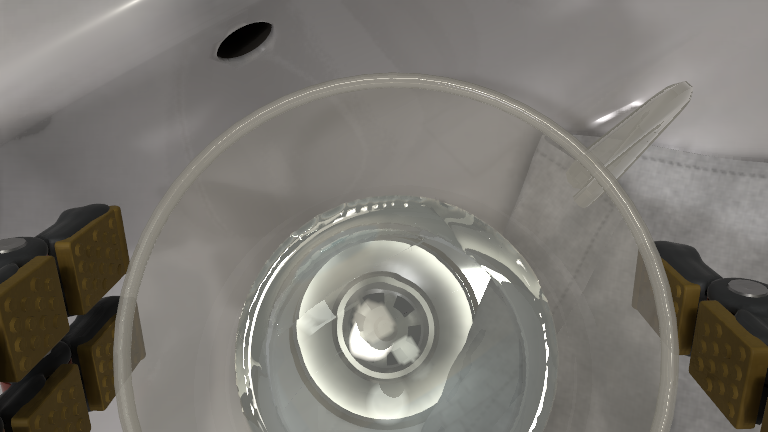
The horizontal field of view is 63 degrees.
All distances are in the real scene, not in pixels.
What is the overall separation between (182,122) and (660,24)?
0.165m

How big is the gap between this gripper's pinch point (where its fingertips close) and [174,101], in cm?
7.3

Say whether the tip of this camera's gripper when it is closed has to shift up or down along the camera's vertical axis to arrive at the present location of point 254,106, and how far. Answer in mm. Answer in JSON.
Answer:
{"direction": "up", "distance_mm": 49}

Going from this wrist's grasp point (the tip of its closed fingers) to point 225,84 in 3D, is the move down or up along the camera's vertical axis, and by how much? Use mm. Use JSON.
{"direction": "up", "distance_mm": 53}

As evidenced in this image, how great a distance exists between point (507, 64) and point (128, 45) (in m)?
0.132

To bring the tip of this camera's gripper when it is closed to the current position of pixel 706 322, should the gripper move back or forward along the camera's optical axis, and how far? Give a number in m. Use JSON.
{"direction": "back", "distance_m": 0.038}

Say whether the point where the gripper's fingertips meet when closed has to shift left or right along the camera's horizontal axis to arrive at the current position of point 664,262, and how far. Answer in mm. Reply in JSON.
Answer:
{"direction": "right", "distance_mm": 68}

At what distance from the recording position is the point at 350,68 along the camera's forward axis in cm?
19.8

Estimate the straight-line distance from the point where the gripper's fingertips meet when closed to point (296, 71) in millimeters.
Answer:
67

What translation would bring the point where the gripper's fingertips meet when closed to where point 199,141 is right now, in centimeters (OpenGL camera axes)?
(-5.5, 3.8, -2.0)

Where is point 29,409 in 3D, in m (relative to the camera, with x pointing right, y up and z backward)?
(-0.070, -0.038, -0.124)

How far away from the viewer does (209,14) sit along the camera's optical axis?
5.95 inches

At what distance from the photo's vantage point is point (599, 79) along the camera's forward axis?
236 millimetres

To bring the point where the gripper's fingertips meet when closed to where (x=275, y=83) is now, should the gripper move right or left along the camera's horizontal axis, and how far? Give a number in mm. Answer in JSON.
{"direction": "left", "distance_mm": 32}

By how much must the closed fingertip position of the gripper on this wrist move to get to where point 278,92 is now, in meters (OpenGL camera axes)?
(-0.031, 0.053, -0.021)

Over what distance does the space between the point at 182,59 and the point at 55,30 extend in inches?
1.12

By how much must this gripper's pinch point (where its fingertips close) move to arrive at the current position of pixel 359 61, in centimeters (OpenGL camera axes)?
(-0.7, 6.5, -2.9)

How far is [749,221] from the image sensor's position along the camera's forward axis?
226mm

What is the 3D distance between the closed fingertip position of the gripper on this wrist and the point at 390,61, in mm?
76

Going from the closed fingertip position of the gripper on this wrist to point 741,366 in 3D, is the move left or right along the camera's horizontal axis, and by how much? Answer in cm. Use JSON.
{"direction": "right", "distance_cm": 6.7}
